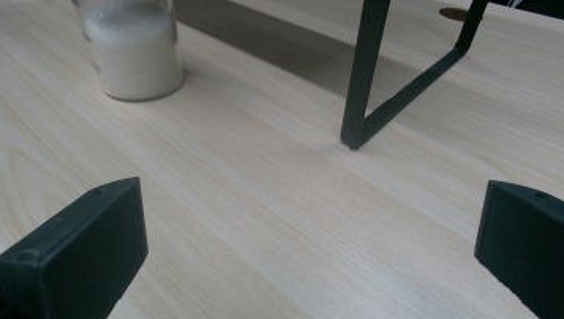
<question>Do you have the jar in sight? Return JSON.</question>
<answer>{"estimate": true}</answer>
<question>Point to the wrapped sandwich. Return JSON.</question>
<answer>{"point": null}</answer>
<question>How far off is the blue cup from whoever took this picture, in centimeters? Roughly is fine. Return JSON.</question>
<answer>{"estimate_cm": null}</answer>
